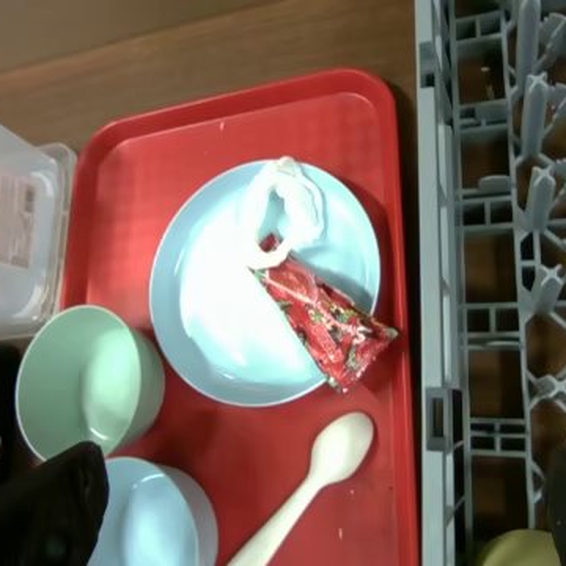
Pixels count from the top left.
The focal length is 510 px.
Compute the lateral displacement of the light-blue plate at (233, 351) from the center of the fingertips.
Left: 7.1 centimeters
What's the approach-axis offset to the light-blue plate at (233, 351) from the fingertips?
25.8 centimeters
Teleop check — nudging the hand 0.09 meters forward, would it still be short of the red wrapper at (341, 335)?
Yep
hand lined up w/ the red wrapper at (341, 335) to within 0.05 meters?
Nope
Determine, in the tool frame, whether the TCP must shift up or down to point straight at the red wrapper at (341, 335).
Down
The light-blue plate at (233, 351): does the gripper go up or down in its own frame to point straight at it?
Down
